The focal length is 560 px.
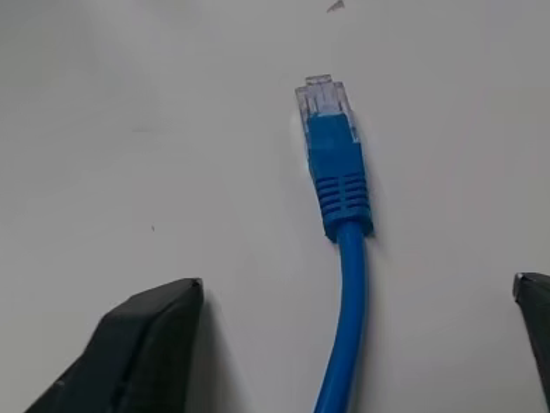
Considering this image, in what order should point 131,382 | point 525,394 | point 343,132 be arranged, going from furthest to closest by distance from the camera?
point 343,132
point 525,394
point 131,382

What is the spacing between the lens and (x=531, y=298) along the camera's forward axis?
9.2 cm

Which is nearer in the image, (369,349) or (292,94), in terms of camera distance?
(369,349)

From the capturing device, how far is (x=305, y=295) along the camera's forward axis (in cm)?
10.3

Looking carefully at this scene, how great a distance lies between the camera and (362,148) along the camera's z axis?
0.411ft

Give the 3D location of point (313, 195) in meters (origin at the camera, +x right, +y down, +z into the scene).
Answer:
(0.008, -0.002, 0.117)

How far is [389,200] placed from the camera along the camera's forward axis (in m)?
0.116

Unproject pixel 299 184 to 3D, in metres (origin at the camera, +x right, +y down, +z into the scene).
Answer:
(0.005, -0.004, 0.119)

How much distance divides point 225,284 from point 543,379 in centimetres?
5.8

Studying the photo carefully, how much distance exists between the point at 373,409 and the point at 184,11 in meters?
0.123

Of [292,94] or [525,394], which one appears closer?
[525,394]

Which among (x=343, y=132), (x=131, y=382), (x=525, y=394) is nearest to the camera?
(x=131, y=382)

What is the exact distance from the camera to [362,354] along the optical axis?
0.096 metres

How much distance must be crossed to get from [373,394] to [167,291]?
0.039m

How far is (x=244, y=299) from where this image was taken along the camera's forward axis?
0.337 ft

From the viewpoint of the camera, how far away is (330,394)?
84mm

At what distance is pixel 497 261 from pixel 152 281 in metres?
0.067

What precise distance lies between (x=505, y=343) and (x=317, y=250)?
1.52 inches

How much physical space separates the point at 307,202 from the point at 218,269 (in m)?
0.024

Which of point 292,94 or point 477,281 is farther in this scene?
point 292,94

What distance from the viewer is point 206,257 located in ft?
0.358

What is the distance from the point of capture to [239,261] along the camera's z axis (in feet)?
0.354

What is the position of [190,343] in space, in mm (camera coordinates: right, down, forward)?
(-14, 22, 90)
